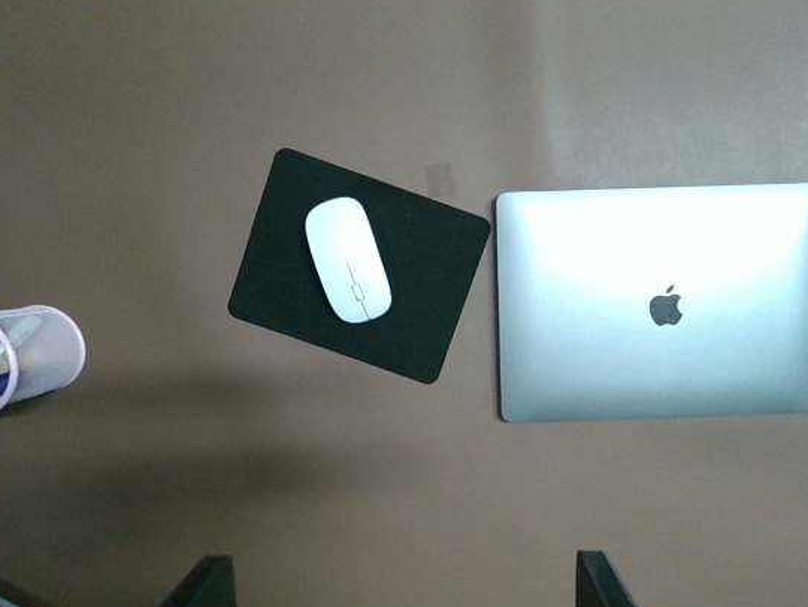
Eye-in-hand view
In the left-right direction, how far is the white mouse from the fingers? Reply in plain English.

The arm's lateral step to align the jaws with the white mouse is 8.0 centimeters to the left.

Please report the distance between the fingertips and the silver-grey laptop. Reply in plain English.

The Euclidean distance from the gripper fingertips to the silver-grey laptop is 42.7 centimeters.

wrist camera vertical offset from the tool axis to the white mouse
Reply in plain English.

Measured in the wrist cam image, the white mouse's vertical distance from the end effector's aim line is 12.2 centimeters up.

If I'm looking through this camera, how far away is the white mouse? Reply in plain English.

Along the camera's viewing axis, the white mouse is 50.7 centimeters out.

